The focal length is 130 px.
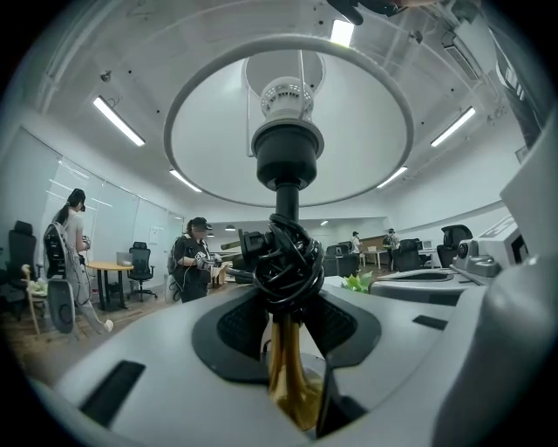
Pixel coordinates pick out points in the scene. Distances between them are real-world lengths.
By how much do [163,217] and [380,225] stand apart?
318.15 inches

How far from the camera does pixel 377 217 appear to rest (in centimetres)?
488.1

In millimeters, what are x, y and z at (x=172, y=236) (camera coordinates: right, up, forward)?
(-3603, -492, 3654)

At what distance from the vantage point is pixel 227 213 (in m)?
4.614

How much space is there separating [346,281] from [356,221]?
16.823 feet

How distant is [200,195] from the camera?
183.81 inches

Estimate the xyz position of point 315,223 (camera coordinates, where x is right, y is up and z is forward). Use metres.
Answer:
(1.306, -0.095, 4.859)

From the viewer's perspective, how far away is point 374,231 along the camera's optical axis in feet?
15.963

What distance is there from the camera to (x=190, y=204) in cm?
459.4

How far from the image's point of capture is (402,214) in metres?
3.957

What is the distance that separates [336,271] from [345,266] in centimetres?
13.0

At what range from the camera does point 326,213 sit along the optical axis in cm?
471.4

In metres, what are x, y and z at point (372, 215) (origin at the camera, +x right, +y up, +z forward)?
(3.741, 0.251, 4.712)

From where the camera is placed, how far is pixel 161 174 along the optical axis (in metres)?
3.012

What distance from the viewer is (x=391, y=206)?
4.486 m
